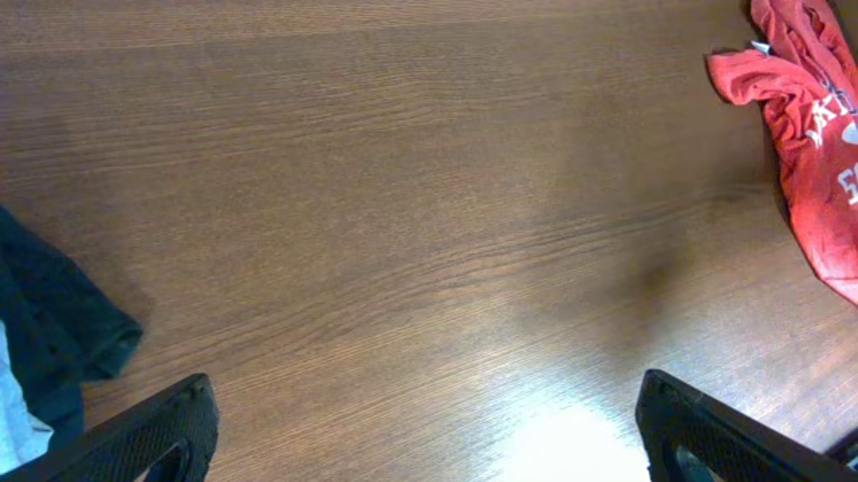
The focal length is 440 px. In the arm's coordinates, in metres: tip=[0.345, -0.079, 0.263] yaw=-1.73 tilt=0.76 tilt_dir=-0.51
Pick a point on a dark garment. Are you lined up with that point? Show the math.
Dark garment: pixel (73, 334)
Where the gripper would land if it went straight down: (321, 362)
Offset right in the picture ≈ -0.161 m
Offset up in the picture ≈ 0.016 m
Picture right, in the arm's axes = (cos(yaw), sin(yaw)) = (cos(-1.73), sin(-1.73)) = (-0.159, -0.987)
Picture up, in the arm's axes = (-sin(yaw), cos(yaw)) = (0.987, -0.159)
Move = offset right × picture right + offset up × picture up = -0.161 × (-0.159, -0.987) + 0.016 × (0.987, -0.159) = (0.041, 0.156) m
New position = tip + move = (0.345, -0.079) + (0.041, 0.156) = (0.386, 0.077) m
Distance to move = √(0.041² + 0.156²) = 0.161 m
Lined up (within 0.02 m)? 0.161 ≥ 0.02, so no
